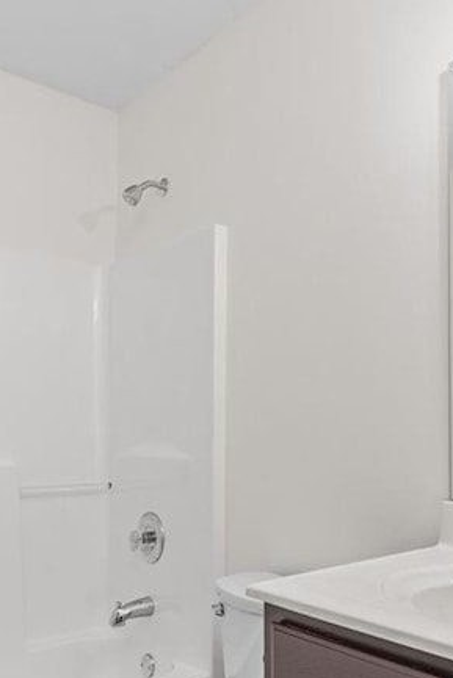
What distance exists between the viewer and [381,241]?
1.69 metres

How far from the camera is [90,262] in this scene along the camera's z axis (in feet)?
9.14

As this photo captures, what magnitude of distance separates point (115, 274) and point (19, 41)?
2.63ft

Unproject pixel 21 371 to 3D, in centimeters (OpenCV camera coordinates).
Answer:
(-71, 13, 252)

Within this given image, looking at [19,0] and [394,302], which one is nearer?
[394,302]

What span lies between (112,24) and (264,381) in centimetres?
126

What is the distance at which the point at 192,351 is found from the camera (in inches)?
87.3

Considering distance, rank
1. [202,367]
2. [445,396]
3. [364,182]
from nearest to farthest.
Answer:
[445,396] < [364,182] < [202,367]

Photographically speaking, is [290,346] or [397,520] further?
[290,346]

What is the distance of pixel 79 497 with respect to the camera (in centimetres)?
256

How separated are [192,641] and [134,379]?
93cm

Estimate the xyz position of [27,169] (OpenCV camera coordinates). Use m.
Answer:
(-0.70, -0.59, 2.70)

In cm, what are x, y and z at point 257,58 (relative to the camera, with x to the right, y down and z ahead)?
(11, -83, 218)

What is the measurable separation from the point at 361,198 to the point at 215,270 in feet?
1.85

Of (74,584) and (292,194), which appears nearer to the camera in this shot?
(292,194)

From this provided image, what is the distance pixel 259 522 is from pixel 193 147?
50.5 inches

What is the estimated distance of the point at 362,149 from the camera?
178 cm

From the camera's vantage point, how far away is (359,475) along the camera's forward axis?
166cm

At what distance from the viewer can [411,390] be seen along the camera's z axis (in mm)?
1564

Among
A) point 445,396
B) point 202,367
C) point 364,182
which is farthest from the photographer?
point 202,367

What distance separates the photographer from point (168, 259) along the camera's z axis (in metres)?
2.41

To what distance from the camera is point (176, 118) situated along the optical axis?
2.56m

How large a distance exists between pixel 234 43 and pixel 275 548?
5.15 ft
